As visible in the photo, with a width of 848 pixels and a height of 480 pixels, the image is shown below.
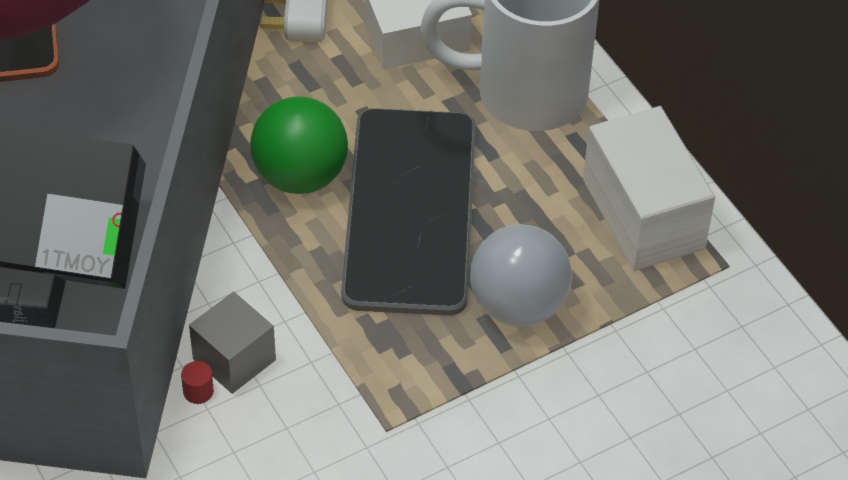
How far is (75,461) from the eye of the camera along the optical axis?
3.815 ft

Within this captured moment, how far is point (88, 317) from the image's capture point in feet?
4.027

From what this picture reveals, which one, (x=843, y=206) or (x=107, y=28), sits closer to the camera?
(x=107, y=28)

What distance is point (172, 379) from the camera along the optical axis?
1209 millimetres

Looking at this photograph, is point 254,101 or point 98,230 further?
point 254,101

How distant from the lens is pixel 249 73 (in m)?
1.347

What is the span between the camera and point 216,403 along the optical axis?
120.0 cm

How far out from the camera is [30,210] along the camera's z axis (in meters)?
1.173

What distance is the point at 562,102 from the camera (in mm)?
1306

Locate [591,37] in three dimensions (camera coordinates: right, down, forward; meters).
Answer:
(0.098, -0.118, 1.283)

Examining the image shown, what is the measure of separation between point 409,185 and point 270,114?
93mm

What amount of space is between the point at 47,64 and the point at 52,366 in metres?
0.297

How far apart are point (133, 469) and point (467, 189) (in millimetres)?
264

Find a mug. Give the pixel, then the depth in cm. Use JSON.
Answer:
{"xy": [526, 57], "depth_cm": 127.2}

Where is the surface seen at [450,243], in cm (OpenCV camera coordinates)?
(1.5, 0.2, 125.8)

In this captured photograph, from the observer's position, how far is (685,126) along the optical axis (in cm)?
202.1

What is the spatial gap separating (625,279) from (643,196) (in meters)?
0.055

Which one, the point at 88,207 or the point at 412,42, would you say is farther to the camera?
the point at 412,42

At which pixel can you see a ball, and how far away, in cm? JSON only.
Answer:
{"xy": [520, 275], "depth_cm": 119.1}
